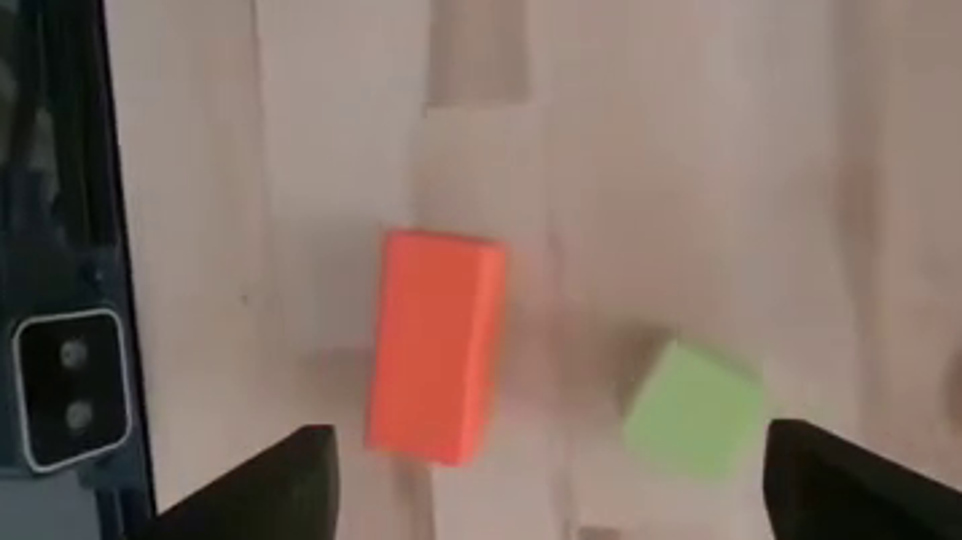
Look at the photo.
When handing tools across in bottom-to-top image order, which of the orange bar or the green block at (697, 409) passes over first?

the green block

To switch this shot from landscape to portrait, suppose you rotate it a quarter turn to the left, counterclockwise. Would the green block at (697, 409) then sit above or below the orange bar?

above

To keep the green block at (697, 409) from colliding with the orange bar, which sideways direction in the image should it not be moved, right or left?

left

